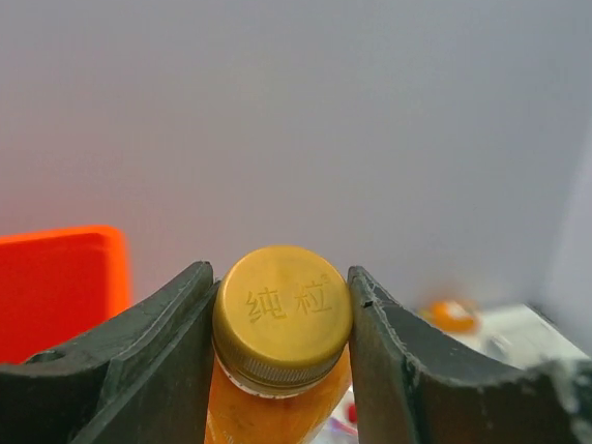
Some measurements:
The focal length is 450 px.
Range to the spot at pixel (412, 397), in mm?
Answer:
Maybe 59mm.
How far back from the lens is the spot at pixel (276, 406), in mm?
Answer:
The spot at pixel (276, 406) sits about 127mm away.
Find the depth of the spot at pixel (160, 110). I need it in mm.
Answer:
666mm or so.
